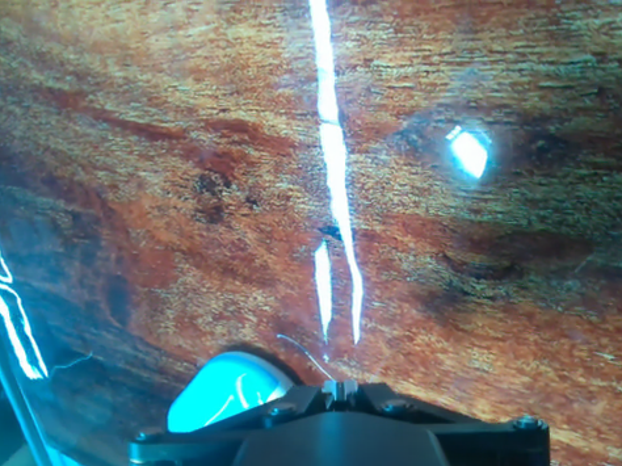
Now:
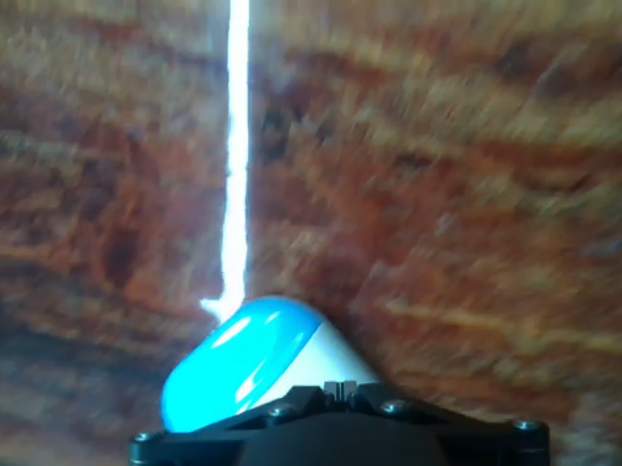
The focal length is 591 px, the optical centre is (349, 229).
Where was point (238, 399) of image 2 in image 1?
hidden
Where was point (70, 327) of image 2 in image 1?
[97, 352]
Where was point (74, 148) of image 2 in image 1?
[61, 204]
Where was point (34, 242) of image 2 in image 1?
[54, 279]
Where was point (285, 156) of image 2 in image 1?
[224, 220]
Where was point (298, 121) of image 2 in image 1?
[228, 189]
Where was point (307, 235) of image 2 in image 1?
[259, 294]
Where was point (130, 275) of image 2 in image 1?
[129, 314]
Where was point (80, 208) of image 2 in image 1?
[78, 254]
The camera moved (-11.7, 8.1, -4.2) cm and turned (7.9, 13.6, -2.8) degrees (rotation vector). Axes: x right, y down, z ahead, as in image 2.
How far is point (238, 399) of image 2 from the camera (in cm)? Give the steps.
In image 1: hidden, so can't triangulate
Depth ≈ 39.6 cm
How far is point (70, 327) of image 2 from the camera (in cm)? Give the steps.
In image 1: (97, 352)
Lens distortion: small
Corrected for the turn = (97, 352) rotated by (-7.9, -13.6, 2.8) degrees = (-117, 448)
Parallax in x = -117 - 70 = -187 px
Pixels from centre = -117 - 349 = -466 px
Depth = (focal length · move right - pixels from centre · move ahead) / parallax = (591 · (-11.7) - (-466) · (-4.2)) / (-187) = (-6914.7 - 1957.2) / (-187) = -8871.9 / (-187) = 47.4 cm
